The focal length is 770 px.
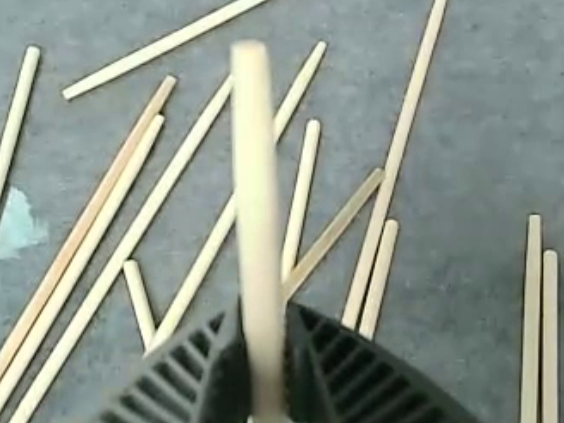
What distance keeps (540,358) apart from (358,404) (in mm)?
201

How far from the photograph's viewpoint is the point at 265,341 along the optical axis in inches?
4.88

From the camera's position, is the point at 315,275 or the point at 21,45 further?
the point at 21,45

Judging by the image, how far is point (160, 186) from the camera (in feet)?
1.031

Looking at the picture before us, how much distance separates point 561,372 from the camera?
28.2 cm

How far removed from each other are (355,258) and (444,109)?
7.4 cm

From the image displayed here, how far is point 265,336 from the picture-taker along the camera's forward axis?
4.86 inches

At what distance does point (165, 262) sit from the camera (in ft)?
1.008

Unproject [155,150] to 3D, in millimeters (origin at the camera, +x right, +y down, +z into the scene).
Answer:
(-52, -25, 322)

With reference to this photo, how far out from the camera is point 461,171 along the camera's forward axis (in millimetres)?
310

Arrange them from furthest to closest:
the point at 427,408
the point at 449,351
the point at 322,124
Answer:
the point at 322,124, the point at 449,351, the point at 427,408

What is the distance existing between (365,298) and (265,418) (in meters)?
0.171

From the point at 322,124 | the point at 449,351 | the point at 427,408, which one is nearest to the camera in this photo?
the point at 427,408

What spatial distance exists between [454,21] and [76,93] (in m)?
0.165

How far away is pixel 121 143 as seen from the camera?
32.5cm

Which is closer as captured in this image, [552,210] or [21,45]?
[552,210]

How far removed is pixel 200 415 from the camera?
100 millimetres

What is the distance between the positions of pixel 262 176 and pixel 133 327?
0.197 metres

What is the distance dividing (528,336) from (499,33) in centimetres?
13.0

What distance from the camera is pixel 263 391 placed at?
0.417ft

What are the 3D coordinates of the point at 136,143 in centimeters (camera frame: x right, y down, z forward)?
(-6.0, -2.8, 32.1)

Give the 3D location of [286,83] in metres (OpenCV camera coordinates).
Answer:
(0.002, -0.054, 0.327)

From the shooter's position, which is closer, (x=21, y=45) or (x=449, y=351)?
(x=449, y=351)
